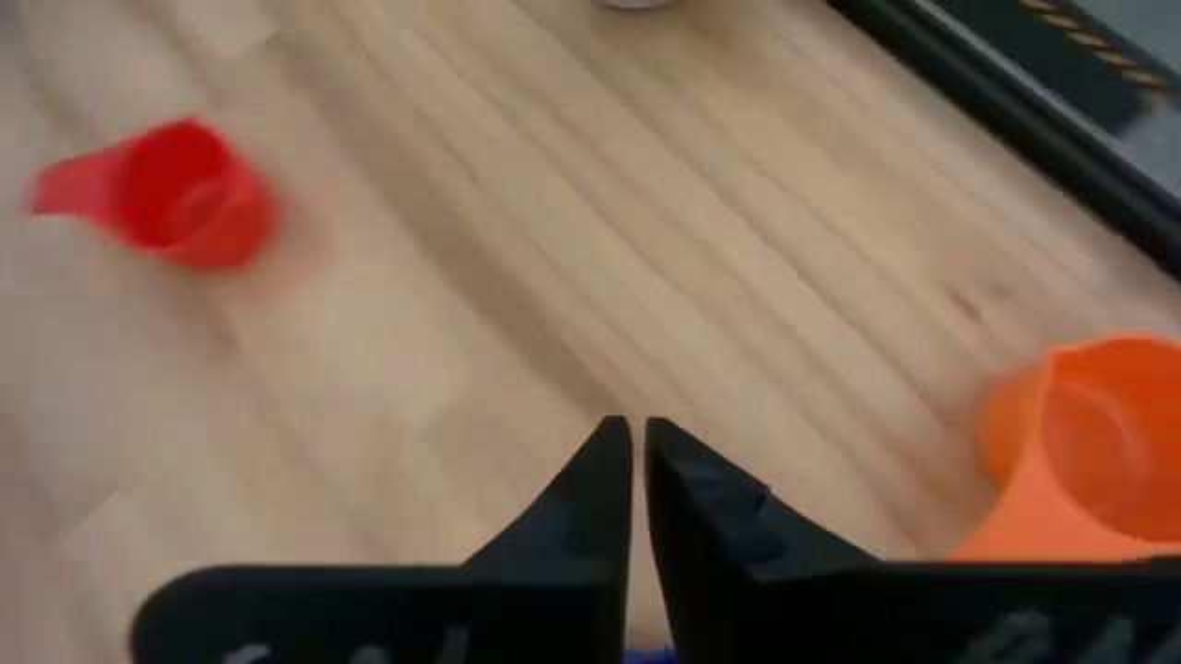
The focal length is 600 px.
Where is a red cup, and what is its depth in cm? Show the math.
Position in the image: (167, 187)
Edge pixels: (138, 250), (185, 118)
Apparent size = sqrt((185 - 138)^2 + (250 - 118)^2) = 140 px
Real size ≈ 7.6 cm
Depth = focal length * real size / apparent size = 600 * 7.6 / 140 = 32.6 cm
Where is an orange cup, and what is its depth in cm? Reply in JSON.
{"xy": [1080, 417], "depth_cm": 28.5}
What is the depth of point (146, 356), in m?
0.337
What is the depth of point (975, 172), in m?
0.322
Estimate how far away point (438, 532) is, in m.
0.299
